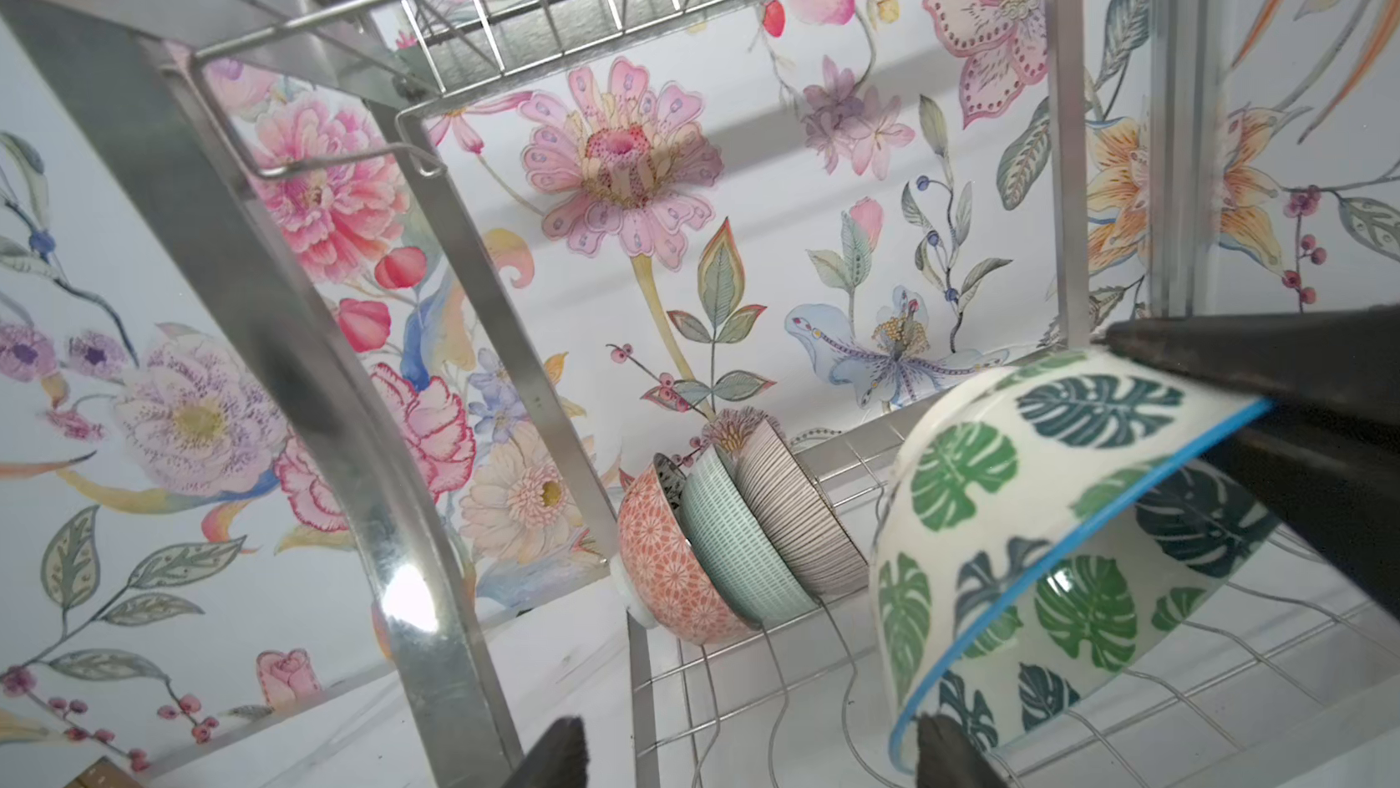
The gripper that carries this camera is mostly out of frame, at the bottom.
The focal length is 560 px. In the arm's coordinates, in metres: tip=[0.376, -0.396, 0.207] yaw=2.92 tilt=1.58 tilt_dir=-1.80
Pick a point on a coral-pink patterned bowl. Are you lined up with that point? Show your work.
Coral-pink patterned bowl: at (674, 587)
Where the gripper would land if lowered straight down: below the picture
Error right in the picture ≈ -0.067 m
Error up in the picture ≈ 0.168 m
Picture right, in the arm's axes = (cos(yaw), sin(yaw)) = (cos(2.92), sin(2.92)) = (-0.976, 0.220)
Picture up, in the arm's axes = (-sin(yaw), cos(yaw)) = (-0.220, -0.976)
Move = error right * picture right + error up * picture up = -0.067 * (-0.976, 0.220) + 0.168 * (-0.220, -0.976) = (0.028, -0.179) m
Target = tip + move = (0.376, -0.396) + (0.028, -0.179) = (0.404, -0.575) m
Distance to move = sqrt(0.028^2 + (-0.179)^2) = 0.181 m
Lined up (within 0.02 m)? 0.181 >= 0.02, so no
